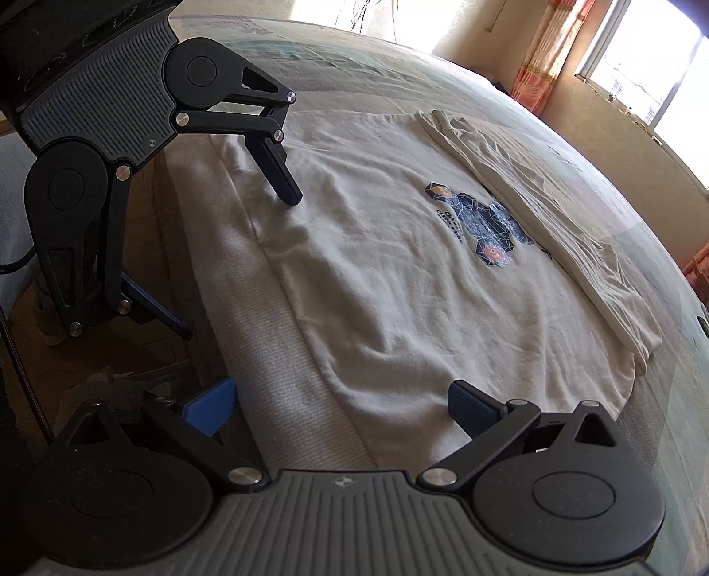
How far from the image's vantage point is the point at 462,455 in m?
0.064

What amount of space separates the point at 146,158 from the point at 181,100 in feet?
0.110

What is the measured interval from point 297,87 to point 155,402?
437mm

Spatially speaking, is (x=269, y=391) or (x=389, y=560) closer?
(x=389, y=560)

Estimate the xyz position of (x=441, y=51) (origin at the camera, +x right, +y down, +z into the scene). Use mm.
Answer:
(725, -1887, 1832)

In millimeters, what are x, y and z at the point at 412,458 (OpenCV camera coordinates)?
(30, 68, 132)

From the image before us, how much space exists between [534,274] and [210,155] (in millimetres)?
294

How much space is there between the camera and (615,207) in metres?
0.679

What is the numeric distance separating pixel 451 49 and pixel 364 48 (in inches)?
70.77

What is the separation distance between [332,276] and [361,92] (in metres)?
0.389

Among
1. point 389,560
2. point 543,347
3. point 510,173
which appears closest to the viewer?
point 389,560

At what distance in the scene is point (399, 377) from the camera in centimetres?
15.7

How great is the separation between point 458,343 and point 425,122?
1.079ft

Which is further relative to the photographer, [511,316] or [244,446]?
[511,316]

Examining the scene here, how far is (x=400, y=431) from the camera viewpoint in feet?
0.455

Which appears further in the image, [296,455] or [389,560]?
[296,455]

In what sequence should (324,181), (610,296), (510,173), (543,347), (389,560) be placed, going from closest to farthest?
(389,560), (543,347), (324,181), (610,296), (510,173)

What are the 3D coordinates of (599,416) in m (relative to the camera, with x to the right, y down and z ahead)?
(0.073, 0.032, 0.069)

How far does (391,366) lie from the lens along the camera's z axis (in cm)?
15.9

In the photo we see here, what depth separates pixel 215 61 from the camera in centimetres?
12.5

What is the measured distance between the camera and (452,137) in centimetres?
38.7

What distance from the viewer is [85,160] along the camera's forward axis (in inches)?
4.00

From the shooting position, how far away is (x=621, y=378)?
214mm
